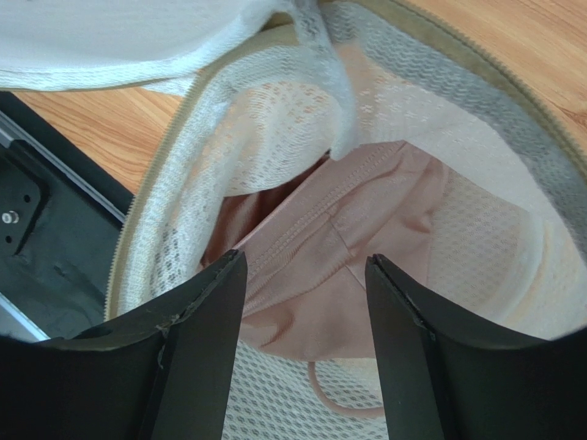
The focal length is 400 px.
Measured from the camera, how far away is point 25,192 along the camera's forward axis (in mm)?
305

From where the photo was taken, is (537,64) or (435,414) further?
(537,64)

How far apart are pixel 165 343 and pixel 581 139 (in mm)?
226

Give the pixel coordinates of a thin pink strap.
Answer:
(320, 392)

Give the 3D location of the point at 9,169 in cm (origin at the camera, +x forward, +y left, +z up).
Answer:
(30.6, 21.8, 3.9)

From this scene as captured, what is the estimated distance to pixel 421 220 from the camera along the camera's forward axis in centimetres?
22.0

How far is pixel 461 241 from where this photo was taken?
0.727 feet

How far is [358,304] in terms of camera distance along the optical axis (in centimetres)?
22.3

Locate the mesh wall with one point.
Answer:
(515, 242)

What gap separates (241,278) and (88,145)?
0.210m

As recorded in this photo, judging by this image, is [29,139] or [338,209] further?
[29,139]

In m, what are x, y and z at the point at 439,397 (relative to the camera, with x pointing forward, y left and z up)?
(0.066, -0.025, -0.030)

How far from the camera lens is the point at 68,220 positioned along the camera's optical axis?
1.003ft

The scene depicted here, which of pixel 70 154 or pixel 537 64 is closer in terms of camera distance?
pixel 537 64

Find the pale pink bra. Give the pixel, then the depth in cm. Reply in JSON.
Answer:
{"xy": [350, 234], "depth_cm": 21.1}

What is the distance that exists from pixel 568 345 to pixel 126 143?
293mm

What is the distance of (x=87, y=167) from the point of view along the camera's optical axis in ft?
0.981

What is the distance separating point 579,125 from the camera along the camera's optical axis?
0.657 ft

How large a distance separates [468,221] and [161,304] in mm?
181

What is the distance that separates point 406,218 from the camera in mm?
218
